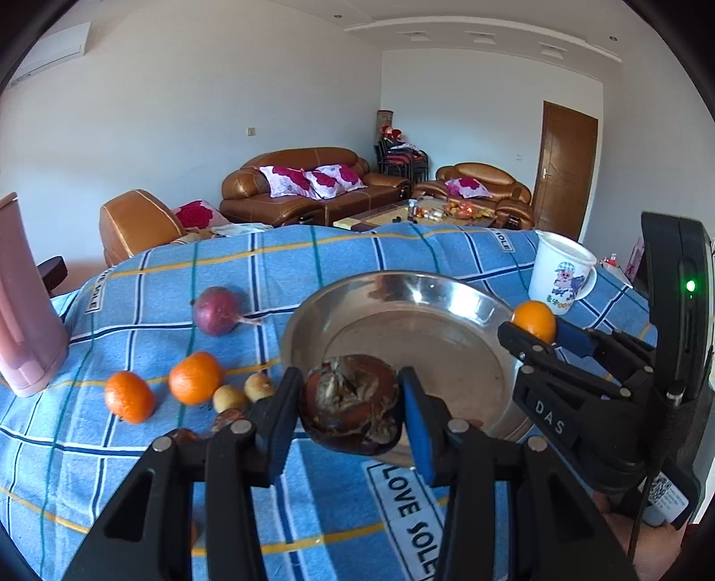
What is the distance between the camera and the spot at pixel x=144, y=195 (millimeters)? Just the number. 975
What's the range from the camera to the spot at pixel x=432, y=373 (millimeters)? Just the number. 237
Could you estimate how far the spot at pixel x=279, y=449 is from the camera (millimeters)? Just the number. 74
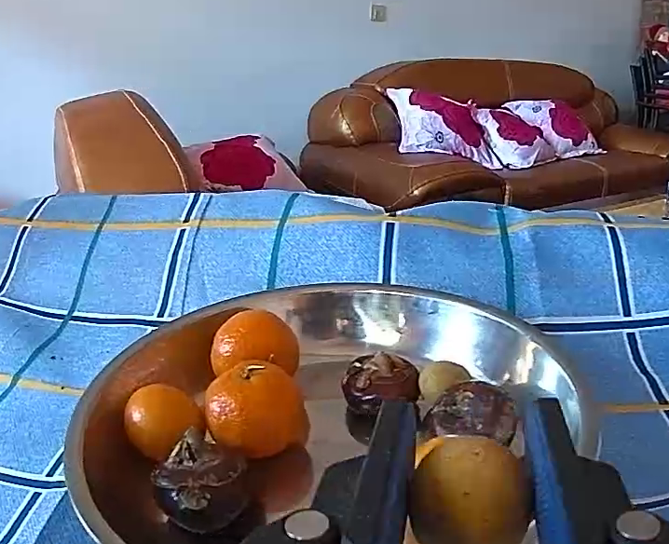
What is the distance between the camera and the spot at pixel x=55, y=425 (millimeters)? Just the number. 286
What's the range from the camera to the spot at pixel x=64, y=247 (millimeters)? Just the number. 430
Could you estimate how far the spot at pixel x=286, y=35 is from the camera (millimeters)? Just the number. 2584
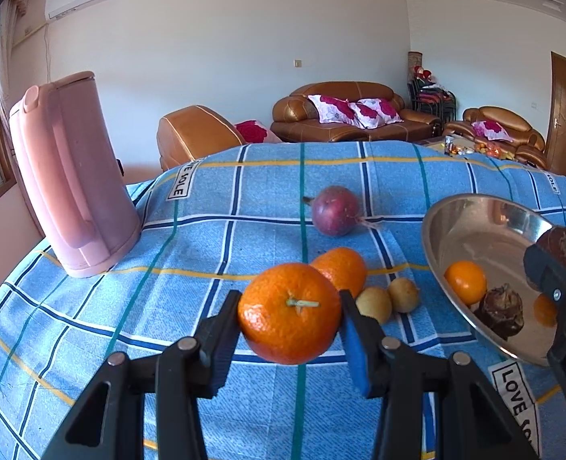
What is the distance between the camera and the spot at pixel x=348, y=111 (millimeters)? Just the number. 2157
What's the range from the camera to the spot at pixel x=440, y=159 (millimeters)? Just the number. 269
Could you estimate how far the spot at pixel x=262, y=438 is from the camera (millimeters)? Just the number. 103
